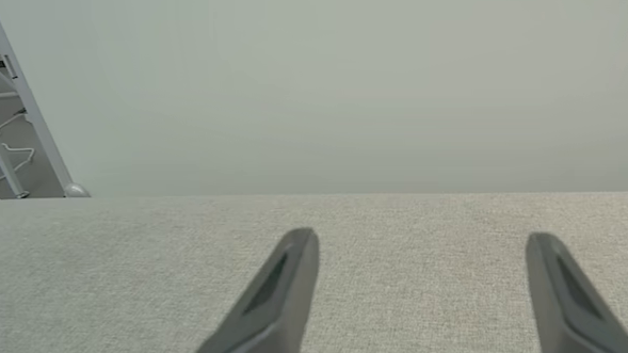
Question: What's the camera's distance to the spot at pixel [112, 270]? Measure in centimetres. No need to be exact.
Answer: 39 centimetres or so.

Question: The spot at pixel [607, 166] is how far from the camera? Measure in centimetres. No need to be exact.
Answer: It's 53 centimetres away.

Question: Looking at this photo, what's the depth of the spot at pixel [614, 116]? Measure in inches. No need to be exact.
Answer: Roughly 20 inches from the viewpoint.

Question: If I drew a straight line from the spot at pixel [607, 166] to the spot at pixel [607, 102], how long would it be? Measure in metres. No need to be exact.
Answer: The distance is about 0.07 metres.

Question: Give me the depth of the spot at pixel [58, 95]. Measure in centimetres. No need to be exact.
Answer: It's about 79 centimetres away.

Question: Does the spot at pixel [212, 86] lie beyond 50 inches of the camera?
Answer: no

